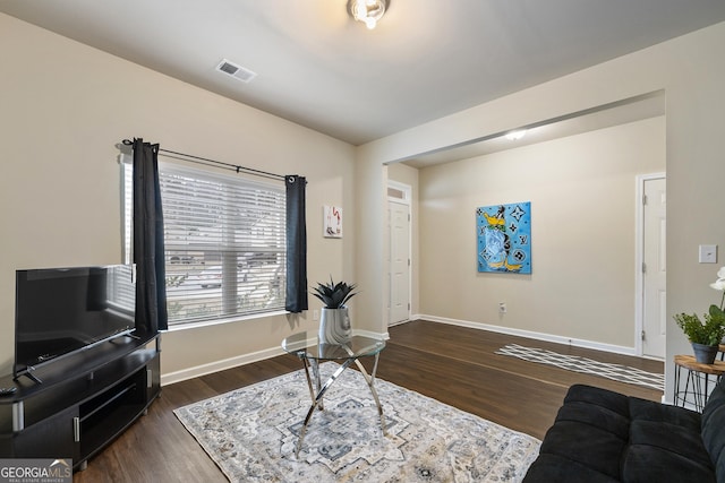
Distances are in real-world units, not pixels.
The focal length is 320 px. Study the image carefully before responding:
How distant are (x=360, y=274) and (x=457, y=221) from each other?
1.93 meters

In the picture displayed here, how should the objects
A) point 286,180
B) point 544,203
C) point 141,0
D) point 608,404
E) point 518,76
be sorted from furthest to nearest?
point 544,203 → point 286,180 → point 518,76 → point 141,0 → point 608,404

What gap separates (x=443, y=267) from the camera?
5.44 metres

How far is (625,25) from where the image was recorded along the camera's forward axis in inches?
85.7

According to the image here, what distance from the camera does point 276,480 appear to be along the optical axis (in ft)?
5.31

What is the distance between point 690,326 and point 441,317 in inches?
143

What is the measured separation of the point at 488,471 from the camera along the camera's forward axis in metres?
1.68

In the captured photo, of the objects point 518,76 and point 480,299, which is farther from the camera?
point 480,299

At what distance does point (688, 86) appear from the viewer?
89.4 inches

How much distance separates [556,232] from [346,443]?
382 cm

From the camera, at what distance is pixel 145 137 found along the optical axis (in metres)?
2.72

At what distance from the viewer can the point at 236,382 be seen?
2.84 metres

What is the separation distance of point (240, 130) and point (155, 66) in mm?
862

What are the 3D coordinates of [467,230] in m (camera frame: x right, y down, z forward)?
(1.70, -0.18, 5.15)

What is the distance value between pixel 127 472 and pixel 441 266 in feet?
15.3

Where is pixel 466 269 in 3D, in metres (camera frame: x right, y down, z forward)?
(1.68, 0.46, 5.14)

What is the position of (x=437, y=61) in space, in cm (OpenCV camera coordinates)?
(62, -147, 260)

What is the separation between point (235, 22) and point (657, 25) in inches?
114

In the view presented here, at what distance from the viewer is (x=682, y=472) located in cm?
104

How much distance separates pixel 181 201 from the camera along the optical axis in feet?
9.75

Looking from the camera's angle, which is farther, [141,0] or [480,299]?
[480,299]

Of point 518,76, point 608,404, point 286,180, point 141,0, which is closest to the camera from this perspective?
point 608,404

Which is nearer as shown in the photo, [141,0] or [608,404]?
[608,404]
